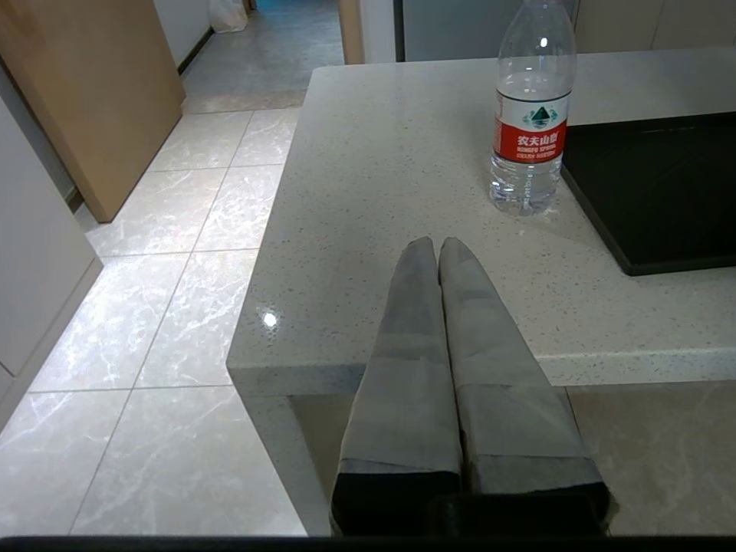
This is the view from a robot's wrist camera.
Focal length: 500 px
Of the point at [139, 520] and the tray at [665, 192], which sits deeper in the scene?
the point at [139, 520]

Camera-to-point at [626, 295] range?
40.6 cm

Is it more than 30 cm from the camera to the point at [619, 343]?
yes

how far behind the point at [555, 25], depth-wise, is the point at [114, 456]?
96.6 cm

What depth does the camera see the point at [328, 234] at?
49.7 cm

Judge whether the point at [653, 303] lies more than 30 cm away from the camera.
yes

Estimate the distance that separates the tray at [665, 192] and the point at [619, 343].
22.3 cm

